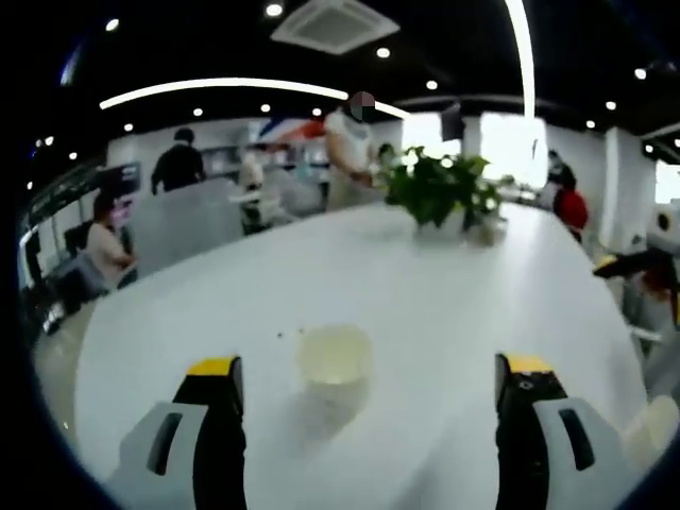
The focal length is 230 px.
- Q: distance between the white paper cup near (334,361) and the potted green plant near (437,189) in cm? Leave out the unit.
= 55.1
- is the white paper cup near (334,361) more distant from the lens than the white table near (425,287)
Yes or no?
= No
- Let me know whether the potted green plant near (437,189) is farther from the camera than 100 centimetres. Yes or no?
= No
